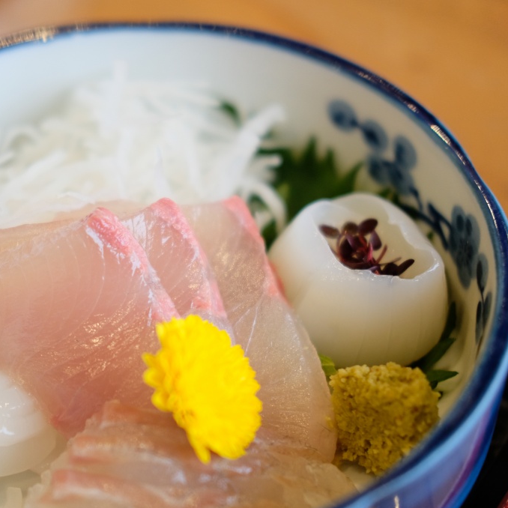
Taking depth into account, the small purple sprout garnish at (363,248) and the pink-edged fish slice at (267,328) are 3 centimeters apart.
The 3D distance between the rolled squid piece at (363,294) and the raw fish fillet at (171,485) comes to 7 centimeters.
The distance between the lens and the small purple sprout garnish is 25 centimeters.
